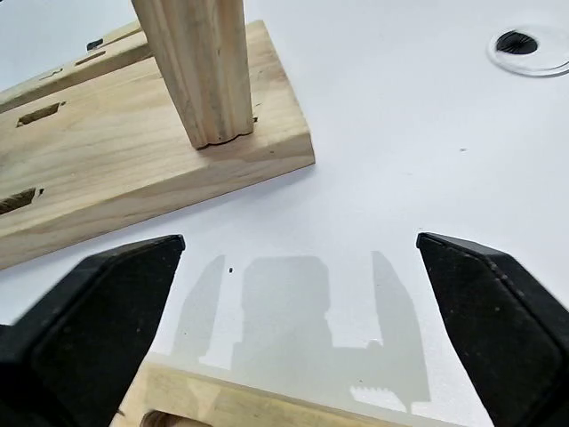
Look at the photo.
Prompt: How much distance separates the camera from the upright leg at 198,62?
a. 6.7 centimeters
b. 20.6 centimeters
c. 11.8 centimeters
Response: c

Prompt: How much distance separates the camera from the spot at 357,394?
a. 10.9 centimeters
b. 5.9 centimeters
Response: a

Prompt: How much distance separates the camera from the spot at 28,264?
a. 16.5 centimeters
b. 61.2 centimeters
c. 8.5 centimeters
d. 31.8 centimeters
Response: a

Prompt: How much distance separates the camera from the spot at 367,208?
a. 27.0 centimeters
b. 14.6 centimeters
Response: b

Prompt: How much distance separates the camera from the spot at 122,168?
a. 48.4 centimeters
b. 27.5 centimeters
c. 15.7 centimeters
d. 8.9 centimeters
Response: c

